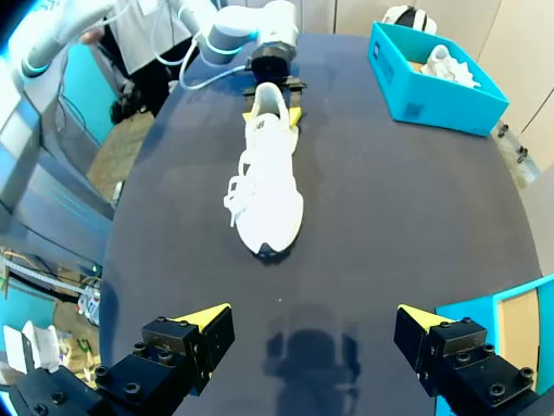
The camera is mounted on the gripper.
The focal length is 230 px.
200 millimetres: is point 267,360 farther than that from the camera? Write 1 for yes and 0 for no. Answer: 1
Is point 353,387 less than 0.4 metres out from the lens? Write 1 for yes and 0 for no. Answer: 1
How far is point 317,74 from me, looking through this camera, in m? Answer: The depth is 0.566 metres.
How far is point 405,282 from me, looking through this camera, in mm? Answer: Estimated at 297 millimetres.
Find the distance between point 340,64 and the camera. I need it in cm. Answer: The camera is 58.8 centimetres from point 340,64.
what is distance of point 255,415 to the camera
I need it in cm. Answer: About 23.8 centimetres from the camera.
